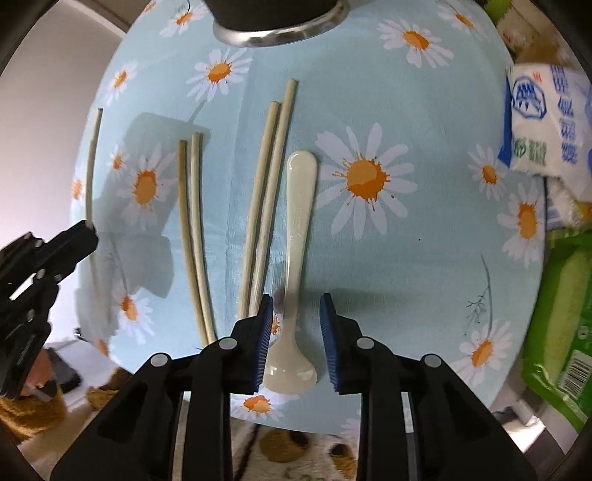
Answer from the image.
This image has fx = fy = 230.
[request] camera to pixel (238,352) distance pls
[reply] It's 7.6 cm away.
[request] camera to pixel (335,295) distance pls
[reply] It's 12.7 cm away.
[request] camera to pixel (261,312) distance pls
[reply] It's 10.5 cm away.
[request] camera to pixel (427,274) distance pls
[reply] It's 11.7 cm away.
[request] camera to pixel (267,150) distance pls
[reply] It's 12.5 cm away.
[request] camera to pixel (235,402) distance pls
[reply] It's 14.6 cm away.
